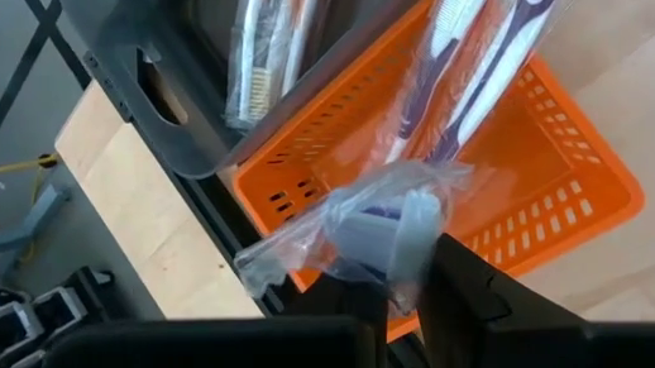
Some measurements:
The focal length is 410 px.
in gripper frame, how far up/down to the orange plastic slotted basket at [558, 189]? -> The gripper should go 23 mm down.
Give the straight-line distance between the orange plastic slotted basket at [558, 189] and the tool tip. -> The gap is 119 mm.
